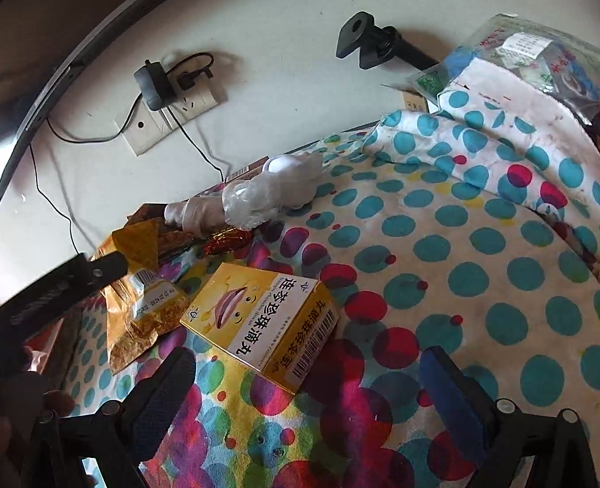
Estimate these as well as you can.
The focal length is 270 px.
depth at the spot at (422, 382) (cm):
10.1
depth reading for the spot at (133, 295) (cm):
20.0
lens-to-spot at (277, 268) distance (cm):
19.9
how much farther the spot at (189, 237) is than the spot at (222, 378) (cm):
12.6
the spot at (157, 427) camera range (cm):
6.5
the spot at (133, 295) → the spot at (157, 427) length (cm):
16.7
